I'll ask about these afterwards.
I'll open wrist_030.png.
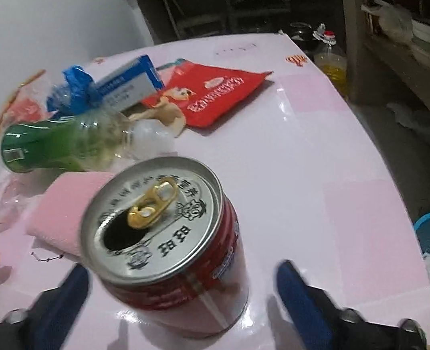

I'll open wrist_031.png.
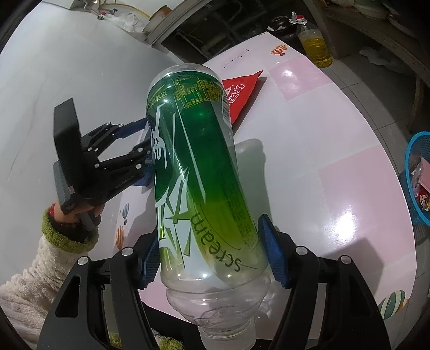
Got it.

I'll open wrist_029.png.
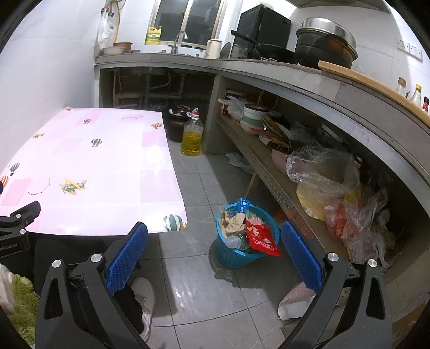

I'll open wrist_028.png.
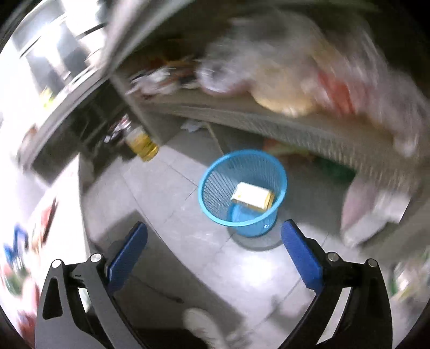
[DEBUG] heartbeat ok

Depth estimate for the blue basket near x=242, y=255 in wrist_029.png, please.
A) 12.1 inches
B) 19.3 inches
B
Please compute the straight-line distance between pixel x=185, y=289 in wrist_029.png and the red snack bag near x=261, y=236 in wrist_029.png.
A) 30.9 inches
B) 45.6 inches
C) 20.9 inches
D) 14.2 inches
D
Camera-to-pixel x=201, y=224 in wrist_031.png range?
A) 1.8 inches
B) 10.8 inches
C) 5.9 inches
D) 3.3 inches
D
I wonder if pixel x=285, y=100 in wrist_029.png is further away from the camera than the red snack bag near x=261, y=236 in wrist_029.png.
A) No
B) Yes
B
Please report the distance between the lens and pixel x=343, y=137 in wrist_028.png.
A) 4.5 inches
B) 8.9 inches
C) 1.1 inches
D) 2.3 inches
B
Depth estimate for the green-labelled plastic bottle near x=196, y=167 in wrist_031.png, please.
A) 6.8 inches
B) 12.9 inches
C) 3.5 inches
C
